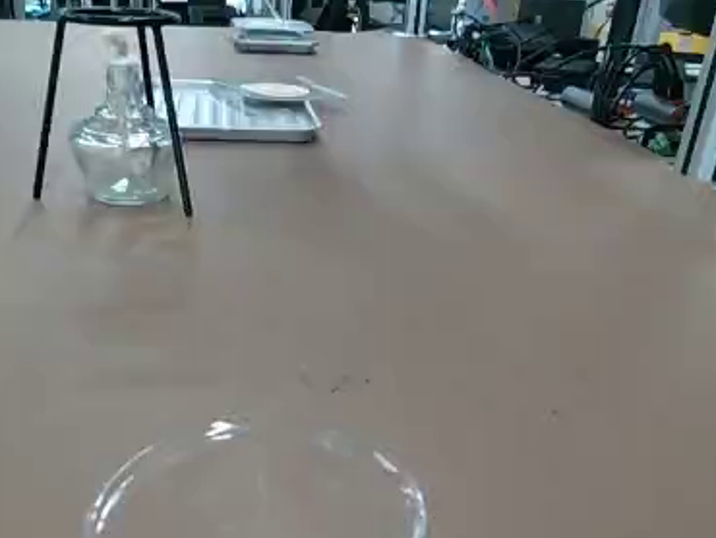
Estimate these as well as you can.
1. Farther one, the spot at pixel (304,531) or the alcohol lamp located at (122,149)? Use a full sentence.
Looking at the spot at pixel (304,531) and the alcohol lamp located at (122,149), the one further back is the alcohol lamp located at (122,149).
